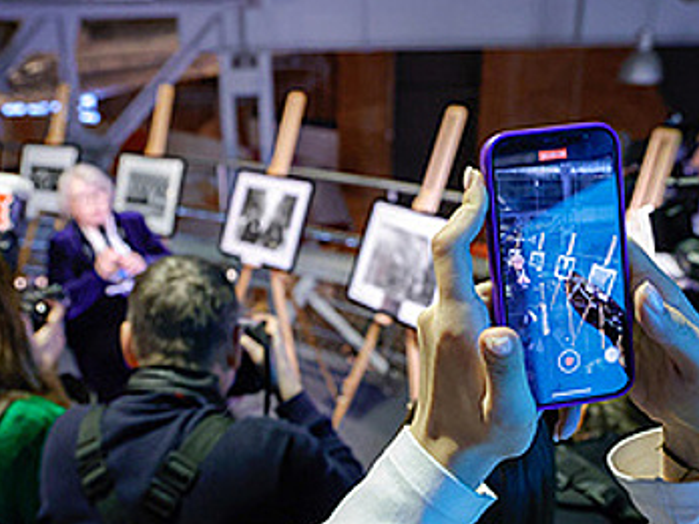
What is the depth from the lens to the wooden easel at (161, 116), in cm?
416.0
